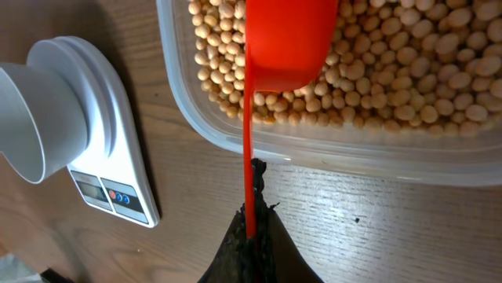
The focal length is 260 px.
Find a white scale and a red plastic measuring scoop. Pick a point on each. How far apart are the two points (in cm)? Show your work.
White scale: at (107, 169), depth: about 29.6 cm
Red plastic measuring scoop: at (290, 24), depth: about 8.6 cm
Difference in the image plane: about 19.4 cm
Depth difference = 29.6 - 8.6 = 21.0 cm
Total distance = sqrt(difference in the image plane^2 + depth difference^2) = sqrt(19.4^2 + 21.0^2) = 28.6 cm
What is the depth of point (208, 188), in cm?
25.1
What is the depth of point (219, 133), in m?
0.129
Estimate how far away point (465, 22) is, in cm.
8.8
